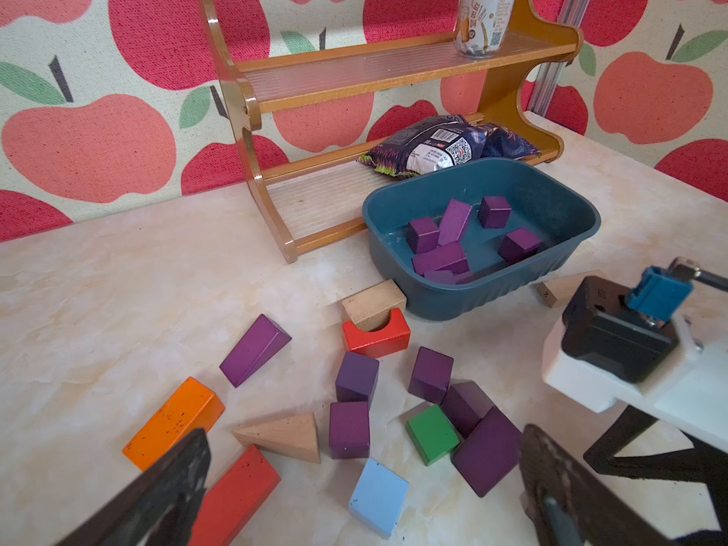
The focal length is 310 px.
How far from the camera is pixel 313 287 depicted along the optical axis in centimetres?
34.9

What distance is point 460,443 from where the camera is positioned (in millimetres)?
243

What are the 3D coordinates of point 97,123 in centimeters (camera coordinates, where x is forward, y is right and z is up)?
(39.6, -35.4, 18.7)

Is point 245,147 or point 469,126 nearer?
point 245,147

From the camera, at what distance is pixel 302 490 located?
0.734 feet

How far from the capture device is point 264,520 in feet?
0.696

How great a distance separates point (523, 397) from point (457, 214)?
0.202 meters

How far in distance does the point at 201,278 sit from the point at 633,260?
1.716 feet

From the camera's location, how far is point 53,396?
26.3 centimetres

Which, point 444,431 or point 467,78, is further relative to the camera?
point 467,78

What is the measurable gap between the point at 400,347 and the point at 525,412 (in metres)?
0.115

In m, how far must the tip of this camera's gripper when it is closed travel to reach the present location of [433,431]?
0.163

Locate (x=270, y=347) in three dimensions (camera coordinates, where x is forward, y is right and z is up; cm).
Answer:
(28.2, -8.6, -6.4)

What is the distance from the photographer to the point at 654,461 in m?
0.174

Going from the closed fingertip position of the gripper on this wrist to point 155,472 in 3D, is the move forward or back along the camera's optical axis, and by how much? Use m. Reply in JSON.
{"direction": "back", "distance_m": 0.021}

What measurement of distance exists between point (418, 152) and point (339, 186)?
131 mm

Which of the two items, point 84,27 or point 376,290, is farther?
point 84,27

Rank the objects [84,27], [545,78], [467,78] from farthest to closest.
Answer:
[545,78], [467,78], [84,27]

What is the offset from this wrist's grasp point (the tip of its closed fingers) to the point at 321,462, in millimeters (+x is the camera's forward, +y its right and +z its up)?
(138, -31, -86)

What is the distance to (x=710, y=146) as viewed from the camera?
51.6 cm

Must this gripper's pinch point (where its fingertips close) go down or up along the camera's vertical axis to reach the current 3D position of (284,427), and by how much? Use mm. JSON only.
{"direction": "down", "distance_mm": 56}

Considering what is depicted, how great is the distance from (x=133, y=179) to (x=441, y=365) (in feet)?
1.634

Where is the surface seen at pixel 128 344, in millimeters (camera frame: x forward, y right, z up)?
(298, -230, -65)

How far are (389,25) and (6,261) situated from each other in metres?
0.620

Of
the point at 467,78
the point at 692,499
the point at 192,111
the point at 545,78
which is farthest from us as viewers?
the point at 545,78

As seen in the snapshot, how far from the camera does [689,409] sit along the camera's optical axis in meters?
0.139

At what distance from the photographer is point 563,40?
0.438m
